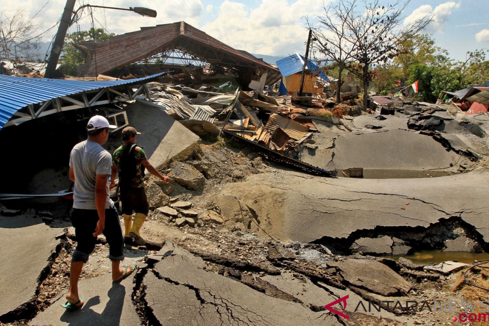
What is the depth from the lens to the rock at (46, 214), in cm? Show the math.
Edges: (38, 213), (53, 214)
Actual span across the line of sight ≈ 22.2 cm
Span in the image = √((53 − 38)² + (214 − 213)²) = 15 px
Focal length ≈ 320 px
Distance = focal length × actual span / span in the image = 320 × 22.2 / 15 = 473.6 cm
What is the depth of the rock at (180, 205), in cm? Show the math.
Edges: (170, 204), (192, 205)
Actual span across the line of sight ≈ 39.5 cm
Span in the image = √((192 − 170)² + (205 − 204)²) = 22 px
Distance = focal length × actual span / span in the image = 320 × 39.5 / 22 = 574.5 cm
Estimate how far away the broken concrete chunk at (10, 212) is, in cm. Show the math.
Edges: (0, 212), (21, 213)
Actual span across the line of sight ≈ 30.6 cm
Span in the image = √((21 − 0)² + (213 − 212)²) = 21 px
Distance = focal length × actual span / span in the image = 320 × 30.6 / 21 = 466.3 cm
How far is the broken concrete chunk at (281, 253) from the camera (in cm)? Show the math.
Edges: (267, 255), (295, 255)
Actual span across the line of sight ≈ 39.8 cm
Span in the image = 295 − 267 = 28 px
Distance = focal length × actual span / span in the image = 320 × 39.8 / 28 = 454.9 cm
